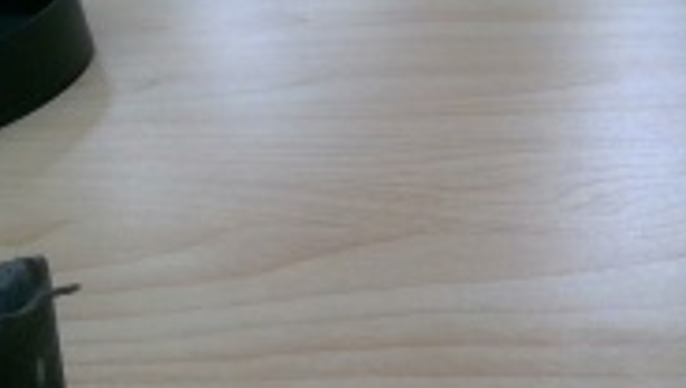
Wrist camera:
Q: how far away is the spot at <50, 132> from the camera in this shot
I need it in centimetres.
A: Approximately 31 cm
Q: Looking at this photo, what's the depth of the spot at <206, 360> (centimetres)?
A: Approximately 19 cm
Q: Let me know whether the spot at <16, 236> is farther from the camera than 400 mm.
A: No
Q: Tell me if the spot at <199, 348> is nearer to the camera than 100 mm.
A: No
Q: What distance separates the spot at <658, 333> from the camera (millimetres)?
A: Approximately 178 mm
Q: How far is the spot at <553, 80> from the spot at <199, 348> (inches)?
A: Approximately 7 in
